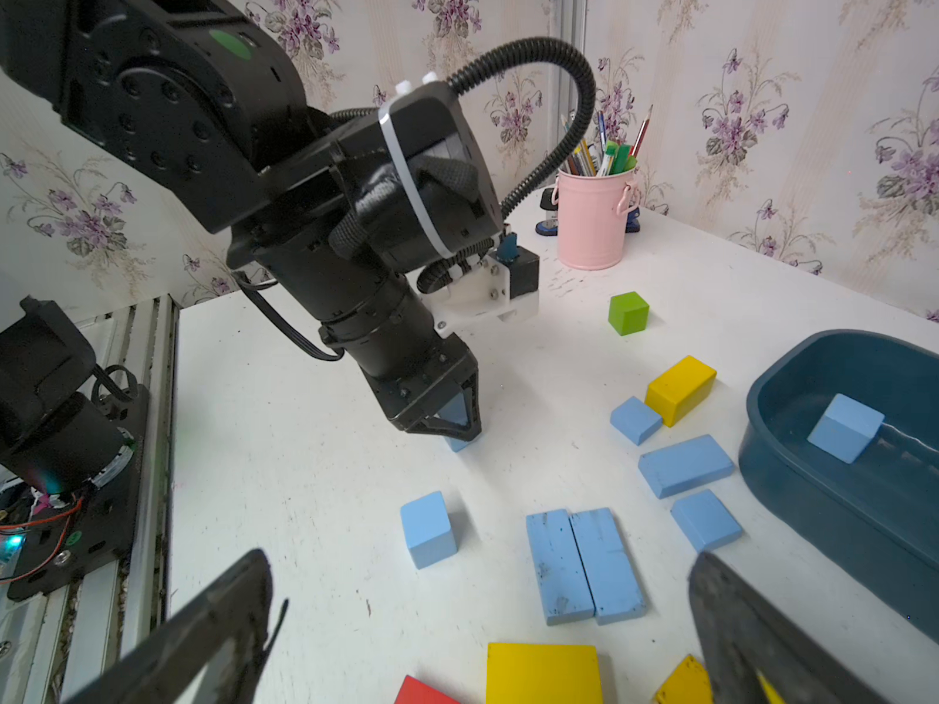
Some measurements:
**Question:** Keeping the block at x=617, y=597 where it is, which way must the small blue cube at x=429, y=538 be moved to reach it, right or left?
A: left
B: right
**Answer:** B: right

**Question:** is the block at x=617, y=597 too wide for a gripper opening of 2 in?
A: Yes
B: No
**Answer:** B: No

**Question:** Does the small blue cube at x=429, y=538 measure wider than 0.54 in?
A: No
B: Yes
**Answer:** B: Yes

